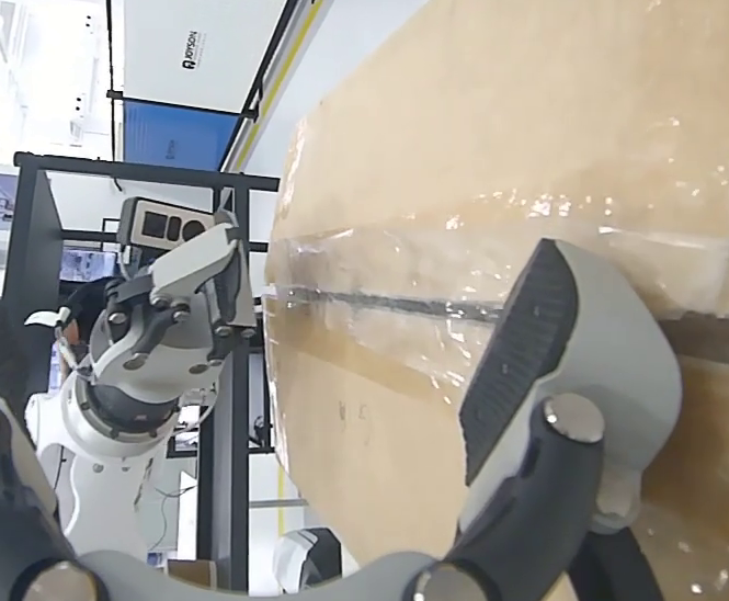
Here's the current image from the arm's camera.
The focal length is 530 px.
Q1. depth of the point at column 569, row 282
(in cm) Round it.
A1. It's 9 cm away.

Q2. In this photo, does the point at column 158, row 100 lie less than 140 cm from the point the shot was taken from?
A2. No

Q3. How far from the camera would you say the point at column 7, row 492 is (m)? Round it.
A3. That's 0.07 m.

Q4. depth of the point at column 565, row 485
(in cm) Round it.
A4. The point at column 565, row 485 sits about 8 cm away.

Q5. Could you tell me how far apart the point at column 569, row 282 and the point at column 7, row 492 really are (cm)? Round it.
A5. Estimated: 9 cm.

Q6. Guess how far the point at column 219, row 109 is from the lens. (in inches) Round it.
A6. The camera is 129 in from the point at column 219, row 109.

